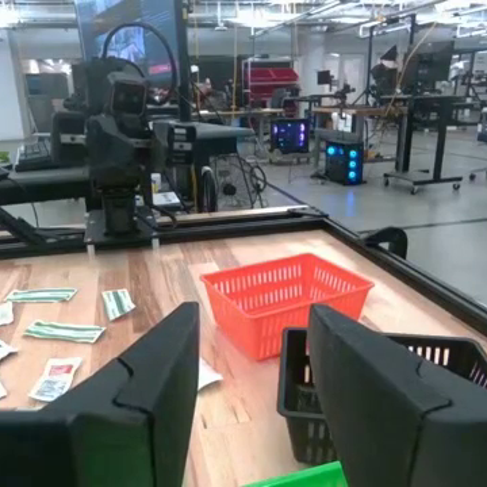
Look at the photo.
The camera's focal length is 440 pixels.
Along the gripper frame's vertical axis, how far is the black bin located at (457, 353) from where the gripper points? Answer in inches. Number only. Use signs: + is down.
6.0
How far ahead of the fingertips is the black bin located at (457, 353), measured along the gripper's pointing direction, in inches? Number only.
8.1
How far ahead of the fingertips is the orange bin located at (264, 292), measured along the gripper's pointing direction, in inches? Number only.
14.7
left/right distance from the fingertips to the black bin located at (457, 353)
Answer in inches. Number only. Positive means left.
-7.3
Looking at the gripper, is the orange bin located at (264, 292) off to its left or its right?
right
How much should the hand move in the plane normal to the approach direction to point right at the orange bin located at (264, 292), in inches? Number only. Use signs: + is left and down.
-1.8, 7.1
